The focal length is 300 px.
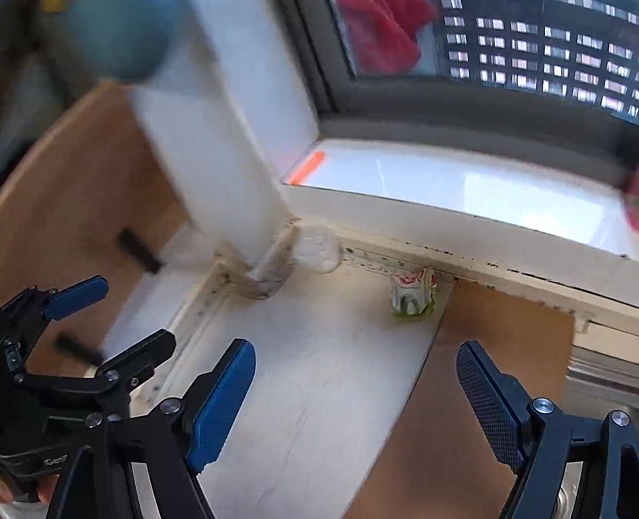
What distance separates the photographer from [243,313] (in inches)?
16.71

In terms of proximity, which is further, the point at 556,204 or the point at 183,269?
the point at 183,269

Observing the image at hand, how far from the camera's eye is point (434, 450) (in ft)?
0.800

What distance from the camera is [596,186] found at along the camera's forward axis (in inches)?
8.84

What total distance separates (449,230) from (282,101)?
0.262m

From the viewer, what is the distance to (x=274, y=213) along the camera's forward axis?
1.378ft

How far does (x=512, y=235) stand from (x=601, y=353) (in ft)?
0.650

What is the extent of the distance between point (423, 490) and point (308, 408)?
0.158 m

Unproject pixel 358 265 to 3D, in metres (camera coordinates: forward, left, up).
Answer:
(0.402, -0.052, -0.008)

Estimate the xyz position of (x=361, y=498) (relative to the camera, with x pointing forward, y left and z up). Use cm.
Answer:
(23.9, -3.6, -24.6)

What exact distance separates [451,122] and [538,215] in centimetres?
16.6

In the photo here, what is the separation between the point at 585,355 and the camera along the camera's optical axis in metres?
0.236

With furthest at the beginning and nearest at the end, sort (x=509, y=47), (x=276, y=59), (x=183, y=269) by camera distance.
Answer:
(x=183, y=269)
(x=276, y=59)
(x=509, y=47)

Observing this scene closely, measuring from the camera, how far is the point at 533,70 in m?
0.233

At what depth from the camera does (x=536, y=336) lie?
264 millimetres

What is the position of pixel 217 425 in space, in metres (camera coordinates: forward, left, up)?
(0.076, 0.031, -0.048)

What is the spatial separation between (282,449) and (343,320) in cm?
17.5

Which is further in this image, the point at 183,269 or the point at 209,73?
the point at 183,269

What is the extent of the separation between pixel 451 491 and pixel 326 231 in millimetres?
350

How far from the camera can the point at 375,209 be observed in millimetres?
344

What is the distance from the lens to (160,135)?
0.256 m

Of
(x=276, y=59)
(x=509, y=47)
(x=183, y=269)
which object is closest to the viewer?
(x=509, y=47)
